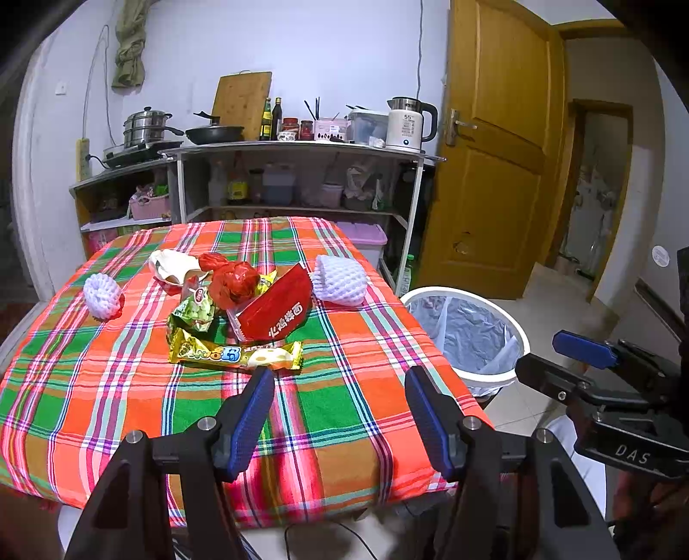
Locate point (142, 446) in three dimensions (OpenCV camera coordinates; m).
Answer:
(-0.062, 0.045, 0.056)

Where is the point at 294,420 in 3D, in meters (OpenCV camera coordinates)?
(-0.036, 0.092, 0.187)

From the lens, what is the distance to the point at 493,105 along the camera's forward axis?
840mm

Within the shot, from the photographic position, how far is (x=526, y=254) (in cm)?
130.0

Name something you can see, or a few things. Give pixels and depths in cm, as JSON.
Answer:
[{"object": "red noodle packet", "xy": [280, 310], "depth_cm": 26.1}, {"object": "crumpled red plastic bag", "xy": [233, 280], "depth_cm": 24.2}, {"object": "yellow snack wrapper", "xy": [235, 355], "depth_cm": 21.2}]

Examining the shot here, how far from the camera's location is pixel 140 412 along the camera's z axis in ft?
0.526

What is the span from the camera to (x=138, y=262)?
385 mm

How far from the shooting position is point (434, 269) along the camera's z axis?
51.54 inches

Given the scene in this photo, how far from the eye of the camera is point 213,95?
1011 millimetres

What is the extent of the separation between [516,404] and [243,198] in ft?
5.134

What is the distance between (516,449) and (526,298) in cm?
193.4

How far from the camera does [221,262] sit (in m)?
0.283

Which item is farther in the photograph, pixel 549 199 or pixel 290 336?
pixel 549 199

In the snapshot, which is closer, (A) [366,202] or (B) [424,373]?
(B) [424,373]

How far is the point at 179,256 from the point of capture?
1.114ft

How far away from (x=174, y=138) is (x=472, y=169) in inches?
59.44

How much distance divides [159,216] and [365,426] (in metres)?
1.194

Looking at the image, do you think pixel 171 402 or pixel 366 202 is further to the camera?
pixel 366 202
